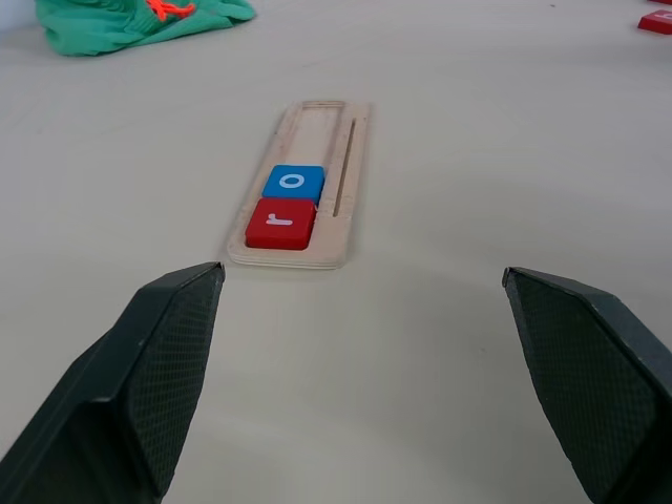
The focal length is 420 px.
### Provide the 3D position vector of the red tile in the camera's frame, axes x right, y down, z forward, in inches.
(-1.1, -0.7, 8.7)

